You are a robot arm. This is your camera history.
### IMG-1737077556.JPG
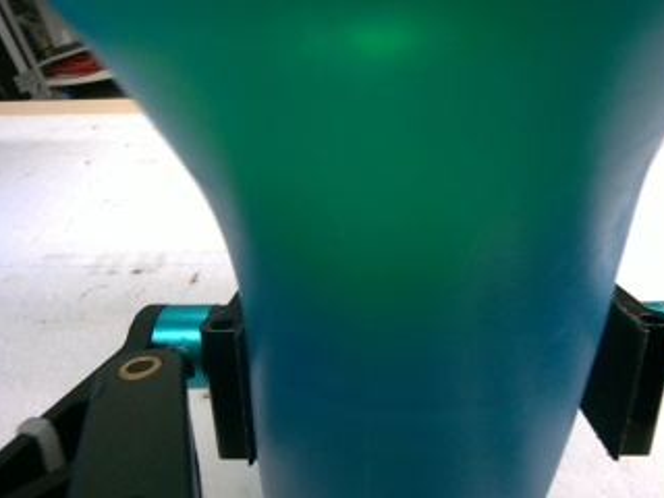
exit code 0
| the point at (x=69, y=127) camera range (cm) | 40.1 |
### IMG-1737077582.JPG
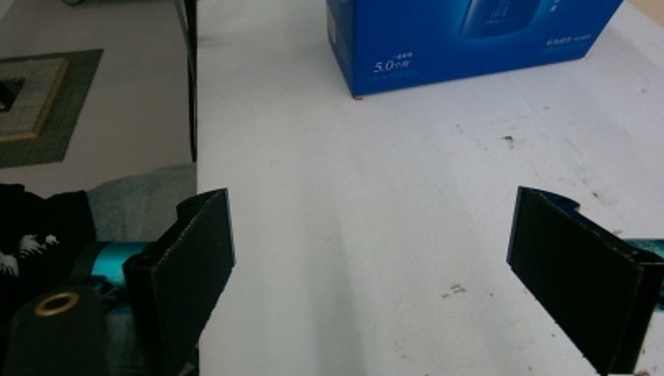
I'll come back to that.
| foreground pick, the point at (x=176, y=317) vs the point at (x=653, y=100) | point at (x=176, y=317) |
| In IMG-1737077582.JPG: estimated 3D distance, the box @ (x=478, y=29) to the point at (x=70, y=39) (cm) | 180.0 |
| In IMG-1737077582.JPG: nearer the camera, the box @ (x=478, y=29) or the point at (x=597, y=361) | point at (x=597, y=361) |
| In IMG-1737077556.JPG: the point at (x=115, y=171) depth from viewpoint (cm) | 32.7 |
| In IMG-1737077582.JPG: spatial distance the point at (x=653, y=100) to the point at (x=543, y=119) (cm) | 11.3 |
